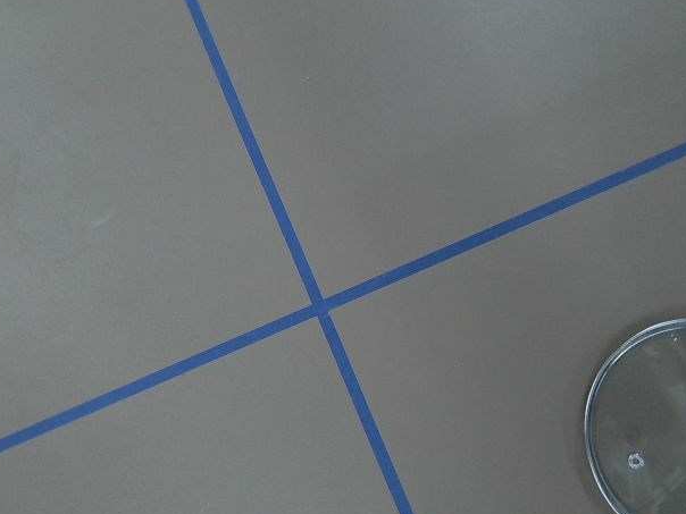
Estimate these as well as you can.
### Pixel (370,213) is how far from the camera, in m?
0.44 metres.

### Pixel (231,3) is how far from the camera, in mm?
469 millimetres.

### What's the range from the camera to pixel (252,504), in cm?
41 centimetres.

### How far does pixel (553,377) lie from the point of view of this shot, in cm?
41 centimetres.

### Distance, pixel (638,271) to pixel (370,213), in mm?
217 millimetres.

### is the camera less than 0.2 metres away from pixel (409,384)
No.

